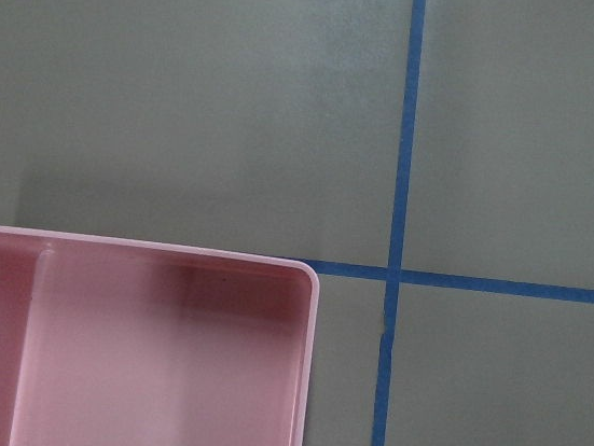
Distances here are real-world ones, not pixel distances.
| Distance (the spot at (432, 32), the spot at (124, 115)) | 264 mm |
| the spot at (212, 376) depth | 387 mm |
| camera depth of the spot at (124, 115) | 418 mm |
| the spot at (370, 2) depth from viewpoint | 415 mm |
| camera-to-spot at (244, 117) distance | 411 mm |
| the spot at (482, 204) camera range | 392 mm |
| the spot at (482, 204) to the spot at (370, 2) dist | 189 mm |
